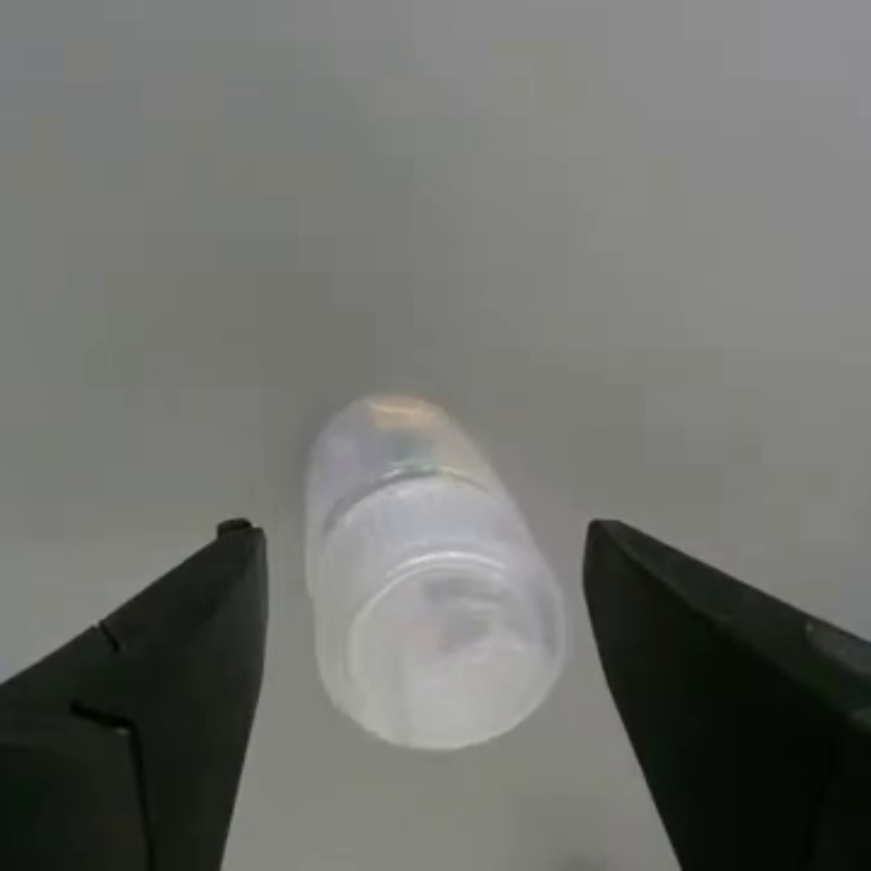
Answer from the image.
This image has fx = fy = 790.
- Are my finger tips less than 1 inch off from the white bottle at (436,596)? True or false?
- True.
